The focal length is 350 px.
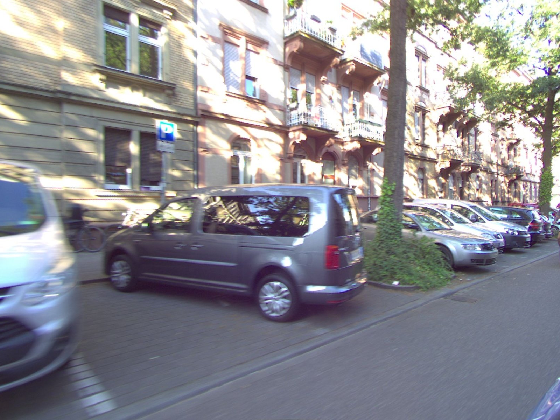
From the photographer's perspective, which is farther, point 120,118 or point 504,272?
point 120,118

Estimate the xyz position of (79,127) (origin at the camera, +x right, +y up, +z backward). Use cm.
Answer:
(-555, 219, -977)

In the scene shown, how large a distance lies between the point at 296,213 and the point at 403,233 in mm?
3729

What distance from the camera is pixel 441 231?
842 cm

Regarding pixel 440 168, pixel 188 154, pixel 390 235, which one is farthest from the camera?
pixel 440 168

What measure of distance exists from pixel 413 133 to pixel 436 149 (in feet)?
10.9

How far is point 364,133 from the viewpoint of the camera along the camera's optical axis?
17013 millimetres

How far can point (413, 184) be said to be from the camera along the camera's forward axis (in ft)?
71.9

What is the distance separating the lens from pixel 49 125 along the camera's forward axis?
942 cm

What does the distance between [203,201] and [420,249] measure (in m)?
4.76

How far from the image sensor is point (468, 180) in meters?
28.2

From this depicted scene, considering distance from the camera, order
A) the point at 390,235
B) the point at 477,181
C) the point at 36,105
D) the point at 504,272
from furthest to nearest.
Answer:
1. the point at 477,181
2. the point at 36,105
3. the point at 504,272
4. the point at 390,235

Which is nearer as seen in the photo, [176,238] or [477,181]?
[176,238]

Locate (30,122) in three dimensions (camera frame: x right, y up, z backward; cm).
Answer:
(-646, 217, -915)

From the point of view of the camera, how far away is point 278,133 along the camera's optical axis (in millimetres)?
14521

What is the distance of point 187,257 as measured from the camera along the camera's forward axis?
17.5ft

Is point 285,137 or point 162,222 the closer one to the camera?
point 162,222

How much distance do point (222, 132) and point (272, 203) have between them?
7.45 meters

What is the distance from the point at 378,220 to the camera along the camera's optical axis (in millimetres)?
7631

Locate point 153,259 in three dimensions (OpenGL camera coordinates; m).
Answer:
(-2.03, -0.76, -5.65)

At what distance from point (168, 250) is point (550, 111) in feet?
66.1

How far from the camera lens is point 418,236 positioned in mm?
8702

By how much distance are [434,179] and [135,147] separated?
20019 mm
